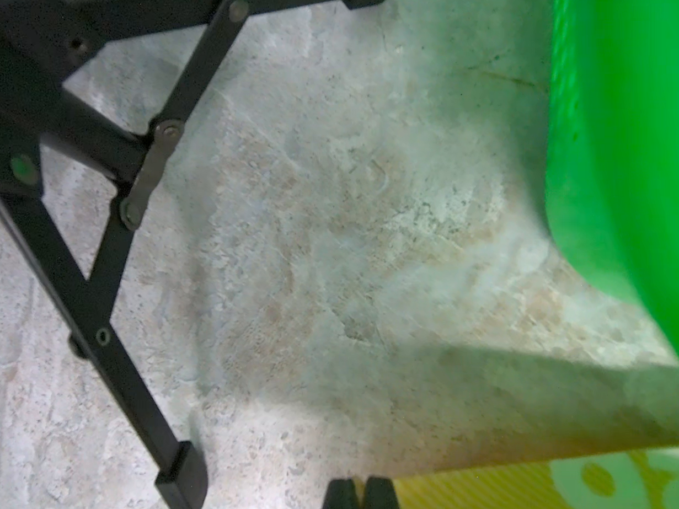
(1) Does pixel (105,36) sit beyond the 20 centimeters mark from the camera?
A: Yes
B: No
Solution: B: No
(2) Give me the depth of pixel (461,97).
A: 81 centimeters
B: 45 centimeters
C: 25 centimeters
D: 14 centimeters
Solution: D: 14 centimeters
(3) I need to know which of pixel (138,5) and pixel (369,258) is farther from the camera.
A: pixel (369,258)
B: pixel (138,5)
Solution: A: pixel (369,258)
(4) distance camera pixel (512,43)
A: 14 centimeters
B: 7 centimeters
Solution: A: 14 centimeters
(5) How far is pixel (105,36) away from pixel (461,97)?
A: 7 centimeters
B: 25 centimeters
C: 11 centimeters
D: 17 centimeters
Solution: C: 11 centimeters
